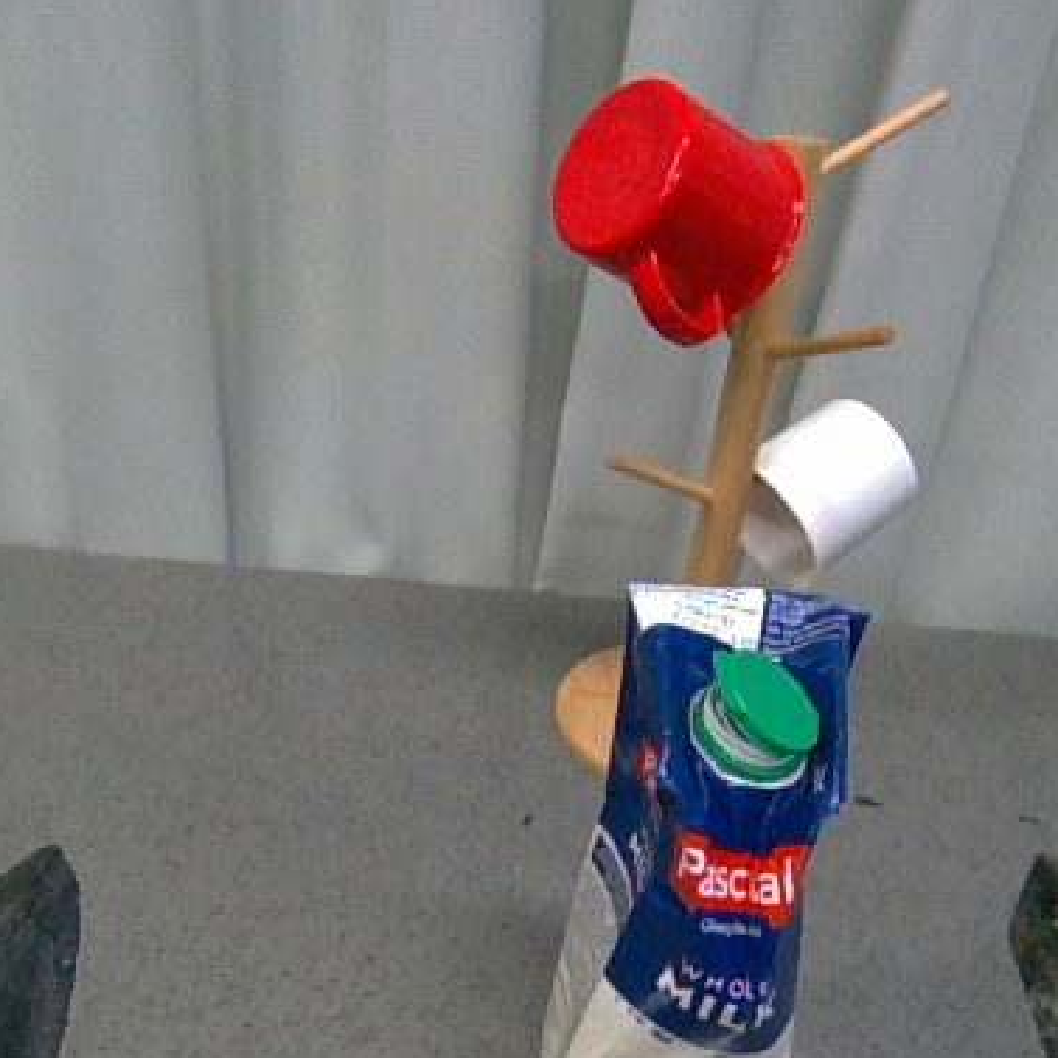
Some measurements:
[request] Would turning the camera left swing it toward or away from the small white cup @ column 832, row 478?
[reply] away from
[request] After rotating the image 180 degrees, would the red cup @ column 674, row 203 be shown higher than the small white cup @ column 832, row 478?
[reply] no
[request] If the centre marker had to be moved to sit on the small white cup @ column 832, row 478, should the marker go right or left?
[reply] right
